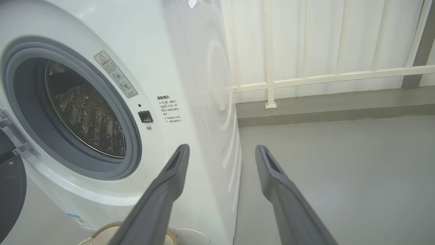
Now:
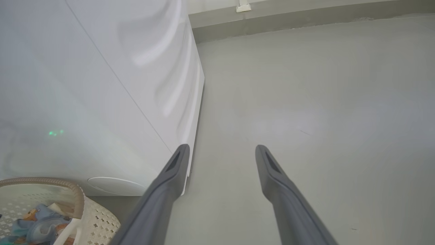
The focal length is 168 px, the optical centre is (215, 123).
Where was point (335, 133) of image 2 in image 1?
[349, 214]
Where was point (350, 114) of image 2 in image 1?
[361, 199]
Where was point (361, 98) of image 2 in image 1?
[369, 186]
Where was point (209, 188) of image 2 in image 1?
out of view
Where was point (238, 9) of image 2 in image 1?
[266, 106]
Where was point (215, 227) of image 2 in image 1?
out of view
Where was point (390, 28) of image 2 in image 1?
[392, 127]
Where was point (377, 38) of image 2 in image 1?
[381, 135]
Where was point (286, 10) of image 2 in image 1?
[304, 110]
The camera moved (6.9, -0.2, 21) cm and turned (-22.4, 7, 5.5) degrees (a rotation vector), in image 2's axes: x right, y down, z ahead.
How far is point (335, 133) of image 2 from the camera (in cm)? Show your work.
In image 1: (349, 214)
Lens distortion: too large to triangulate
Depth: about 41.0 cm
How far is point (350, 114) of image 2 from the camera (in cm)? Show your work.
In image 1: (361, 199)
Lens distortion: too large to triangulate
Depth: about 43.5 cm
